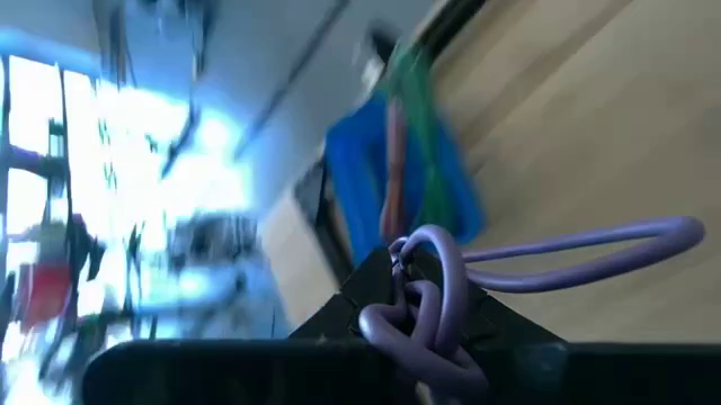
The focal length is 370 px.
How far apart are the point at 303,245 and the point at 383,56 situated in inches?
9.39

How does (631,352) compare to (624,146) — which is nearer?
(631,352)

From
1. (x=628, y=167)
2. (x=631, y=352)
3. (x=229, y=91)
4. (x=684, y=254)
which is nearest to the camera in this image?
(x=631, y=352)

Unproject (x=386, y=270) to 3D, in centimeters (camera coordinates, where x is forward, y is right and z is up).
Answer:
(8.7, 0.6, -1.6)

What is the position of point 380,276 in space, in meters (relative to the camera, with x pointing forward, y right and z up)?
(0.084, 0.004, -0.016)

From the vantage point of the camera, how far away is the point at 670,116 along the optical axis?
235mm

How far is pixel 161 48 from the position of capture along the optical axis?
2.758 metres

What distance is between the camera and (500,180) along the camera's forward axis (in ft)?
1.007

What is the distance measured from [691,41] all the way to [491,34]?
0.141m

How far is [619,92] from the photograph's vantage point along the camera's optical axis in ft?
0.839

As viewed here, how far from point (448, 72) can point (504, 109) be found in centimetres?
7.2

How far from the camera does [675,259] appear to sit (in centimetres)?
22.7

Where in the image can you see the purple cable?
(451,297)

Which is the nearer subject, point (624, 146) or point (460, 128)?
point (624, 146)

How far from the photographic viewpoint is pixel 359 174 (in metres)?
0.362

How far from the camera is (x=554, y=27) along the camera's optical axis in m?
0.288

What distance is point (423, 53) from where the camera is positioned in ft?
1.171

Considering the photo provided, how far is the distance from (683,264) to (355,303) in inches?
9.98
